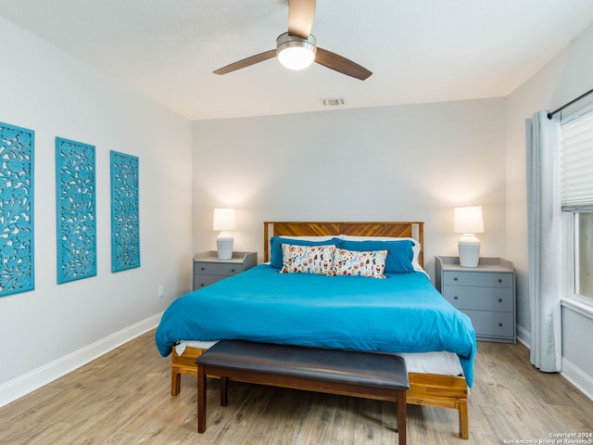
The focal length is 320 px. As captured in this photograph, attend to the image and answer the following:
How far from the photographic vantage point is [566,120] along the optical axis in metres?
2.48

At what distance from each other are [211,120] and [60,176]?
2235mm

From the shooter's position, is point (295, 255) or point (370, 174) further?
point (370, 174)

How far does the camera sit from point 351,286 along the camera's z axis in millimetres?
2641

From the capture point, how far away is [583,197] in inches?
91.9

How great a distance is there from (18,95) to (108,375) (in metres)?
2.20

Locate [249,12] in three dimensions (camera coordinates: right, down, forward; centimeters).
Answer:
(-31, -137, 209)

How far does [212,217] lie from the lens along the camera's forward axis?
14.5 ft

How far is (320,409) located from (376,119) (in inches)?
125

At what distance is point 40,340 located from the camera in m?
2.41

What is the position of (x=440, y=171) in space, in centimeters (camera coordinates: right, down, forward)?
(169, -59, 375)

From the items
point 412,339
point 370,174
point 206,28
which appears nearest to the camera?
point 412,339

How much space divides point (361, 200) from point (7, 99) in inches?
132

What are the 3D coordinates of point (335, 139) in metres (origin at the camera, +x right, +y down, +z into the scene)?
(0.50, -1.04, 4.02)

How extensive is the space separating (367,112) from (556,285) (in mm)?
2593

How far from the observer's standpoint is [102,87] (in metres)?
2.98

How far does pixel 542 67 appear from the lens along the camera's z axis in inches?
112

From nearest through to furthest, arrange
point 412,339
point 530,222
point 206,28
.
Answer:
point 412,339 → point 206,28 → point 530,222

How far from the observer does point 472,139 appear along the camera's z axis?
3.66m

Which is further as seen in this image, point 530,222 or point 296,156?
point 296,156

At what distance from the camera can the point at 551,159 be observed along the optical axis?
100 inches

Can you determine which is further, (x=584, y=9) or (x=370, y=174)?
(x=370, y=174)

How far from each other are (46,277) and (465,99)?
442cm
